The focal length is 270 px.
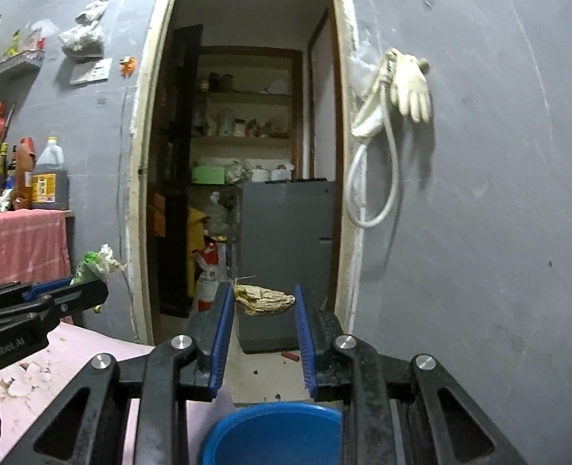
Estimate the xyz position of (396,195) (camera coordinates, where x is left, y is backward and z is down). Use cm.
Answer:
(-35.8, -80.7, -11.7)

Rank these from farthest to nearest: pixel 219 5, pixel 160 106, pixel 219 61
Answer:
pixel 219 61 → pixel 219 5 → pixel 160 106

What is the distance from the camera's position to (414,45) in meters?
0.593

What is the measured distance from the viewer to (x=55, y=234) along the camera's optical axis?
568 mm

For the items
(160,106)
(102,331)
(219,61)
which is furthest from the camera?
(219,61)

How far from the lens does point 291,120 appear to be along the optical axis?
6.598 ft

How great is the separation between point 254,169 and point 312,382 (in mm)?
2027

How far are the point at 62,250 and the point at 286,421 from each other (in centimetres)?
77.2

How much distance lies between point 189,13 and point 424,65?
1643mm

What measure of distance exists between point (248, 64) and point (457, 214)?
210.9 cm

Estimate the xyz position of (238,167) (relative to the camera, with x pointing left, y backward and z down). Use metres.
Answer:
(0.358, -1.959, -0.490)

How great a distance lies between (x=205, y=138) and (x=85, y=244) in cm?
144.1

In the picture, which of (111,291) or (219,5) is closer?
(111,291)

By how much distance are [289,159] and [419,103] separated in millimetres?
1578

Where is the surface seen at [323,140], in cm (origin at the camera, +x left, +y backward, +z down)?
(-25.3, -167.6, -60.2)

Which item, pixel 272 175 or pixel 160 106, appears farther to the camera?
pixel 272 175

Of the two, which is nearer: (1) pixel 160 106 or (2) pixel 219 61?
(1) pixel 160 106

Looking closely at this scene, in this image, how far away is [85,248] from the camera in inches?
27.91

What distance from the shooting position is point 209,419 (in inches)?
12.58

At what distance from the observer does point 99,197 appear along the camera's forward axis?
27.71 inches

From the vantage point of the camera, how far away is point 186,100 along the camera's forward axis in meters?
1.501

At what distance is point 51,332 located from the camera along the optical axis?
0.360 meters

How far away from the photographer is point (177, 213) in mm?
1548
